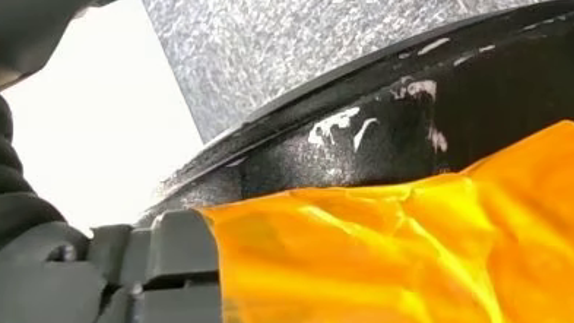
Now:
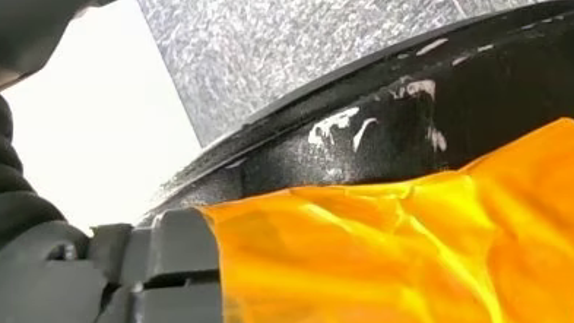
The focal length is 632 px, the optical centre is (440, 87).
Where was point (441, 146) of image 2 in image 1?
[442, 147]
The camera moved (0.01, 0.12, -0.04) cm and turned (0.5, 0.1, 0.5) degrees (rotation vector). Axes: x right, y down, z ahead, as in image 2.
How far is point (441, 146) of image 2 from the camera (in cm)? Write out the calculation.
Same point in image 1: (442, 147)
Lens distortion: small
With the camera's turn undone = (442, 147) rotated by (-0.5, -0.1, -0.5) degrees = (441, 153)
Shift in y = 153 - 146 = 7 px, too small to triangulate
Estimated depth ≈ 11.8 cm
